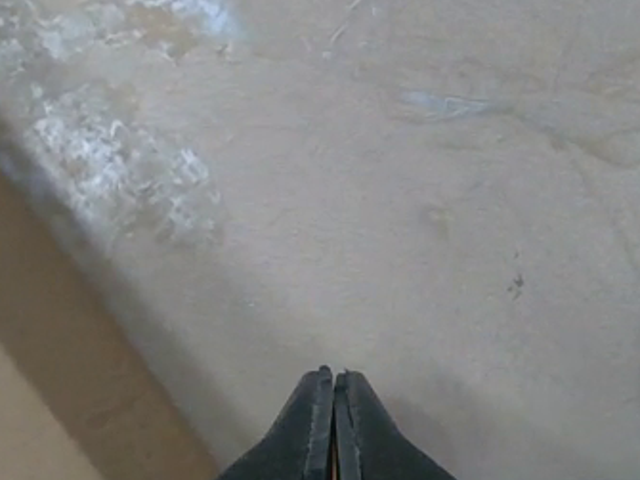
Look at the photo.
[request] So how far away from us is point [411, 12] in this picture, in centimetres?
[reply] 22.5
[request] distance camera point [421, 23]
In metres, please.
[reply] 0.225
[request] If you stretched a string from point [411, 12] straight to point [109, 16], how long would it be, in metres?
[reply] 0.084
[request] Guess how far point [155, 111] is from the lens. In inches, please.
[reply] 9.0
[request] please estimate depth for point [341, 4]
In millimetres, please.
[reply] 227
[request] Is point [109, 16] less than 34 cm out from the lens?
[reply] yes
